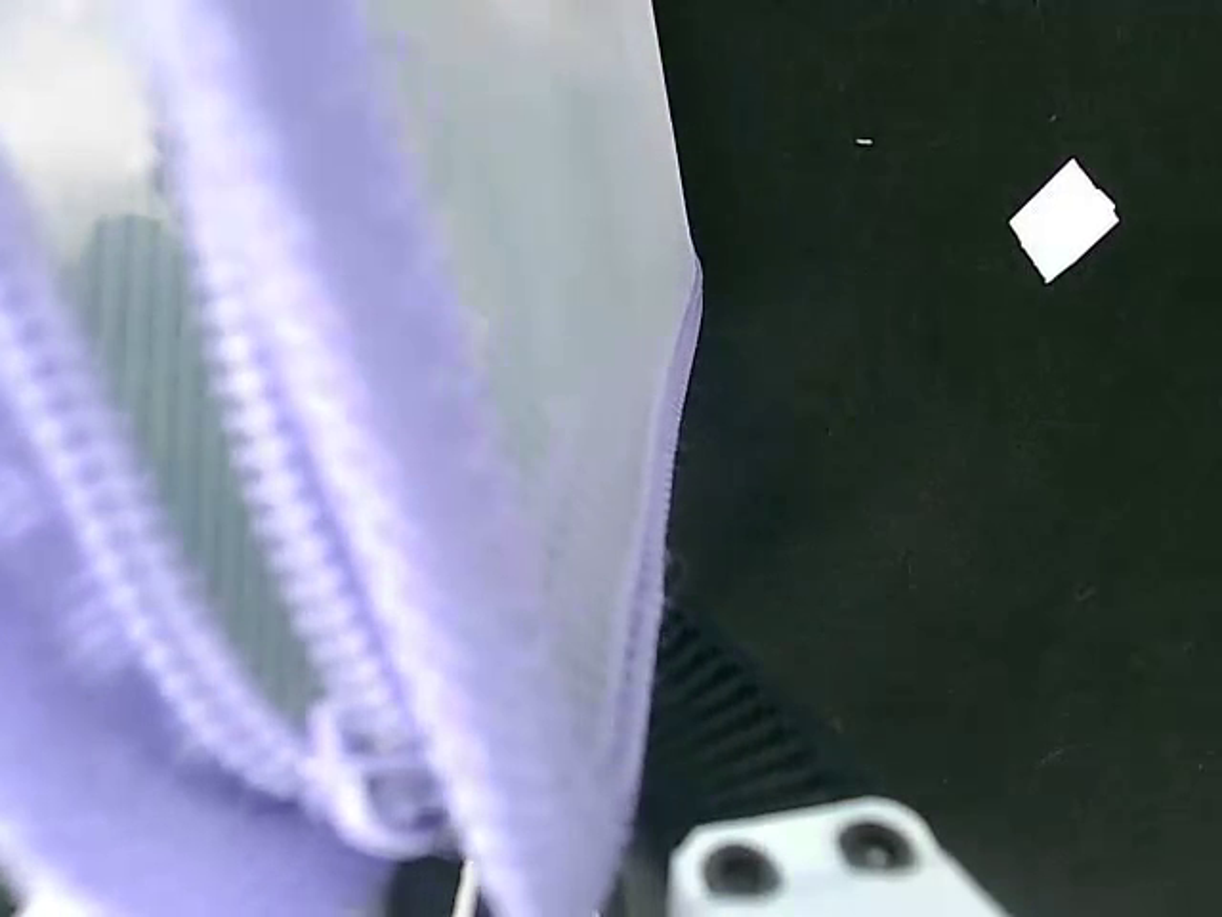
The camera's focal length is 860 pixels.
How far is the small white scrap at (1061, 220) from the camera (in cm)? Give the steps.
Actual size ≈ 2.3 cm
Edges: (1035, 192), (1089, 251)
Size in pixels = √((1089 - 1035)² + (251 - 192)²) = 80 px
Distance = focal length × actual size / size in pixels = 860 × 2.3 / 80 = 24.7 cm
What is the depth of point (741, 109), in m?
0.227
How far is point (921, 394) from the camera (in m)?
0.247
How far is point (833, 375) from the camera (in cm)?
24.6
